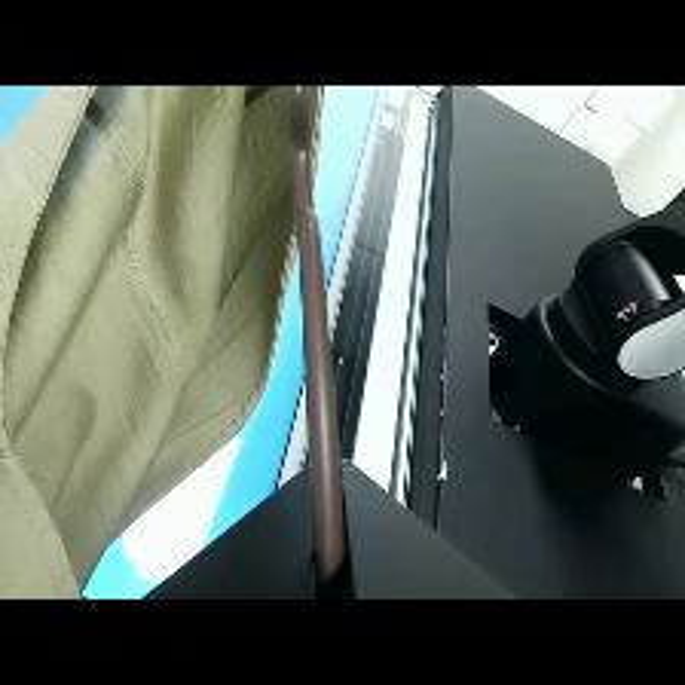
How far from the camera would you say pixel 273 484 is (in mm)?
408

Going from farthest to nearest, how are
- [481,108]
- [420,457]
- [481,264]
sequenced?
[481,108] > [481,264] > [420,457]

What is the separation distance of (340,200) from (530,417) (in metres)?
0.255

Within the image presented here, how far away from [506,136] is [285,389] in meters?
0.649

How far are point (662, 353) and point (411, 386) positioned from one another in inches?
6.59

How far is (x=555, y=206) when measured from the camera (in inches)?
34.71

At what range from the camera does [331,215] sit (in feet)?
2.077

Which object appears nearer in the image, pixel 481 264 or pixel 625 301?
pixel 625 301

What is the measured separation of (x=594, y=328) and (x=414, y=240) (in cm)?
20.7

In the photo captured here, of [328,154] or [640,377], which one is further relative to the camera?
[328,154]

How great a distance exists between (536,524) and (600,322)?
0.482 ft

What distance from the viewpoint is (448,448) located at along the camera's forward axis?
0.493 metres

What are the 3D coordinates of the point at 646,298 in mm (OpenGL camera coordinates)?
(213, 37, -478)

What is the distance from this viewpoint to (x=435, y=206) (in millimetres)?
733

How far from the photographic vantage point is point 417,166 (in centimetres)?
78.6

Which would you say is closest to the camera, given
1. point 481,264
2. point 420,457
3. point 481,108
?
point 420,457

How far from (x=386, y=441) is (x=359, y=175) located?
1.068ft

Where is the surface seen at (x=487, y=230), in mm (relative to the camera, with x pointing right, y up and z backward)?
(171, 126, -745)

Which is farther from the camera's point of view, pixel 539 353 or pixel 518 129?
pixel 518 129

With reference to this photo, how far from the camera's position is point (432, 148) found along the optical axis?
2.756 ft

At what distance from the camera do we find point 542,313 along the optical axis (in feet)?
1.798

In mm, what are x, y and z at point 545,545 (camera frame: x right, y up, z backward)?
(146, -124, -475)

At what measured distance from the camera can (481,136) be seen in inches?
36.31
